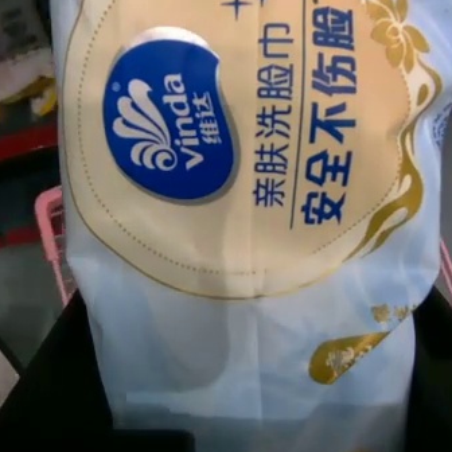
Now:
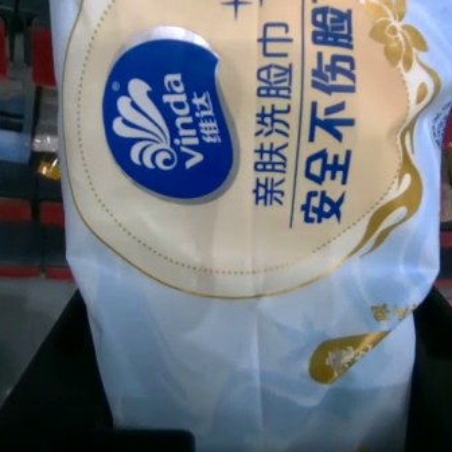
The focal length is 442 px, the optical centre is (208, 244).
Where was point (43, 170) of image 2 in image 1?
out of view
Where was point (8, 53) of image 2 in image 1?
out of view
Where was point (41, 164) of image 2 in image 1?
out of view
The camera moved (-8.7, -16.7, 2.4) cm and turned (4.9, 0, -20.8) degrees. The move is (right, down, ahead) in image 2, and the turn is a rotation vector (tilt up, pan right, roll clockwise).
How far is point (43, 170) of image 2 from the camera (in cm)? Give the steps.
Same point in image 1: out of view, so can't triangulate
Estimated depth ≈ 68.7 cm
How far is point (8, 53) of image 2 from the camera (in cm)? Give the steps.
Same point in image 1: out of view, so can't triangulate
Estimated depth ≈ 29.7 cm
